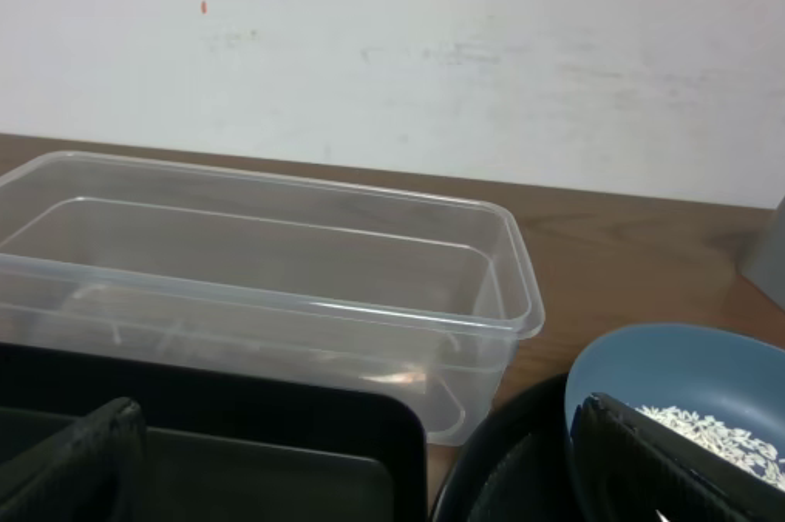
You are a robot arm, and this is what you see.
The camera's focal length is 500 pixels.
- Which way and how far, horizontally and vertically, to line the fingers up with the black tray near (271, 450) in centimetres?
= left 4.9, then down 14.8
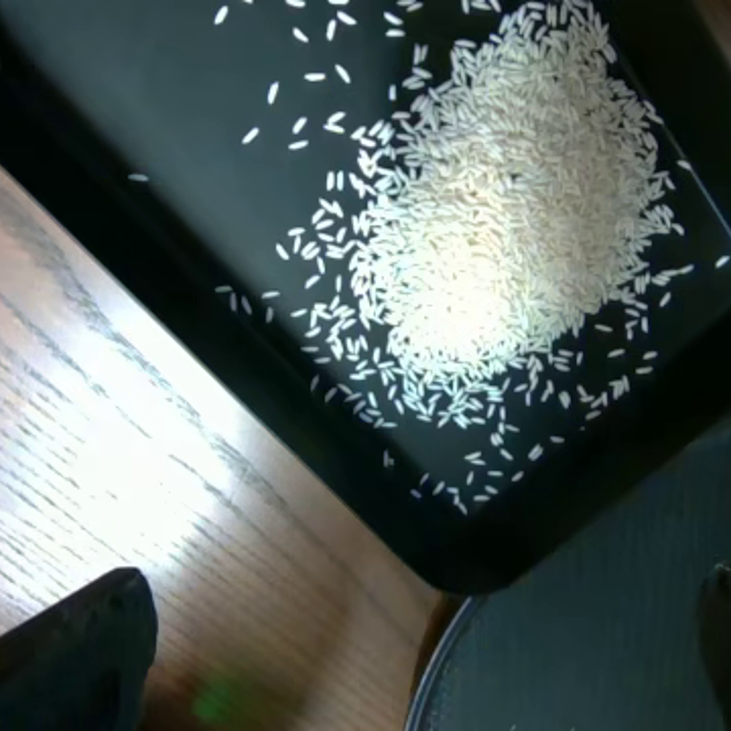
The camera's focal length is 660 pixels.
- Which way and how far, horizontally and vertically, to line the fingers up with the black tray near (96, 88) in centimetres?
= left 11.1, then up 6.0
